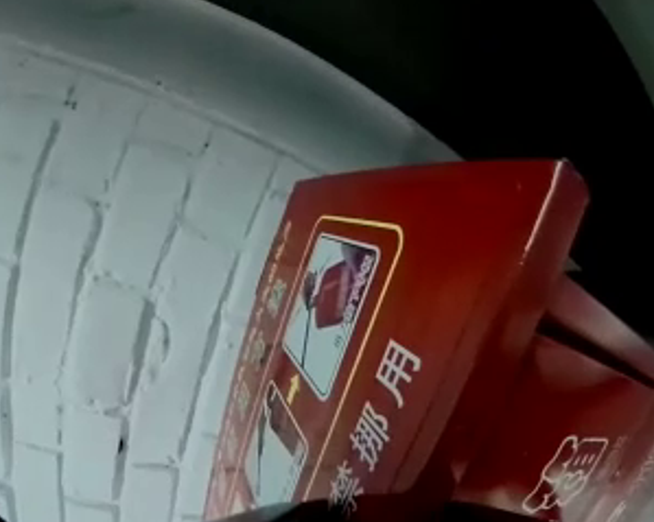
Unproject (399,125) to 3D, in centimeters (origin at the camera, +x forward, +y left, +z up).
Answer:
(30.5, -6.3, 12.8)

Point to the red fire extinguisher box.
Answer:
[637,422]

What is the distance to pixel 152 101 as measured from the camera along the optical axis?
0.870ft

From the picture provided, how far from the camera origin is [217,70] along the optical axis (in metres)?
0.26

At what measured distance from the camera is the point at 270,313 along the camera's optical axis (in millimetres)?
193

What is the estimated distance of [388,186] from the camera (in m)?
0.13

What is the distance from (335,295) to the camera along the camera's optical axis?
0.423ft

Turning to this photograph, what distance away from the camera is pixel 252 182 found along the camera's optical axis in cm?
29.9

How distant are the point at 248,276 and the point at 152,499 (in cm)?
26.9

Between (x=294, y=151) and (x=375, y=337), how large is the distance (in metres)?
0.24

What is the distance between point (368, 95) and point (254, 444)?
0.28 metres

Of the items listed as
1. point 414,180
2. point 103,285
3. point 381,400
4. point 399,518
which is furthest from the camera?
point 103,285

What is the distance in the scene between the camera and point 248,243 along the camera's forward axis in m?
0.30

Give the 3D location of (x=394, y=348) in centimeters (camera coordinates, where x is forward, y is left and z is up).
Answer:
(9.5, -2.0, -2.6)

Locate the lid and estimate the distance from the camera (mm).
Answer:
[394, 309], 101 mm

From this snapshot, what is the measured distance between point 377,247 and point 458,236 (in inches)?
1.23

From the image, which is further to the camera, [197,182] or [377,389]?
[197,182]

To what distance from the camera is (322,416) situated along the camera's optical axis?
11.1cm
